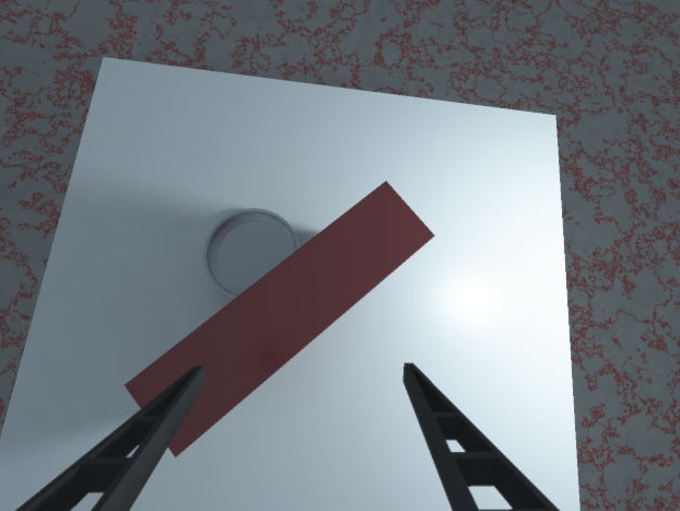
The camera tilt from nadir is 13°.
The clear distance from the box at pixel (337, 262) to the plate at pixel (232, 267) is 0.5 centimetres.
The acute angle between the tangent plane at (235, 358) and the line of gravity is 90°.
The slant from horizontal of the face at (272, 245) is 0°.
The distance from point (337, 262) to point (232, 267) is 24.2 centimetres.
